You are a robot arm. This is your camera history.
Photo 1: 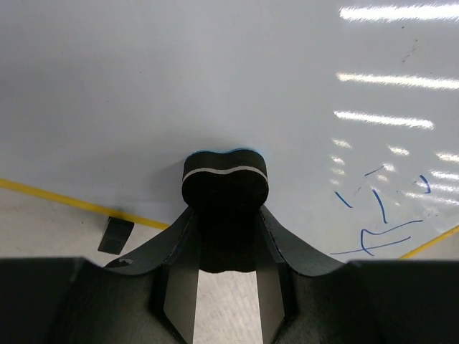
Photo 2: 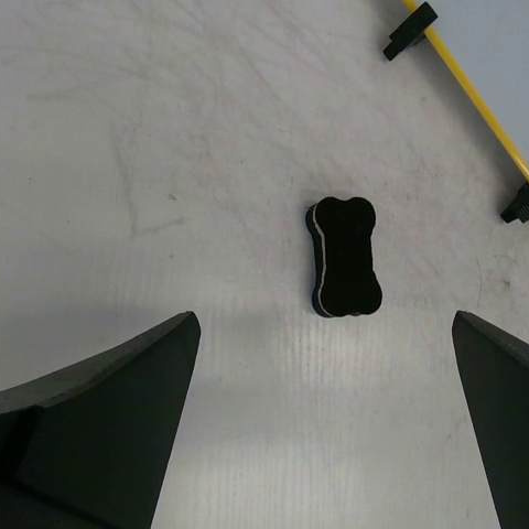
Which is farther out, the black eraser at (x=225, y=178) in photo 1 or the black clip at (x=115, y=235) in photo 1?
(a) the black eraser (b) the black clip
b

